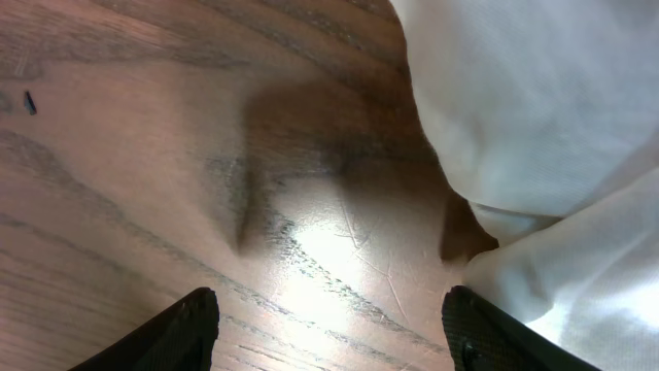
- For a student exercise: find the displacement, in the gripper frame, from the fingertips to the white fabric at 536,70. (in inches) Answer in a sentence.
- Seen from the gripper's frame, the fingertips reach the white fabric at 536,70 by moving 2.1 in to the right, 2.4 in up and 0.7 in forward.
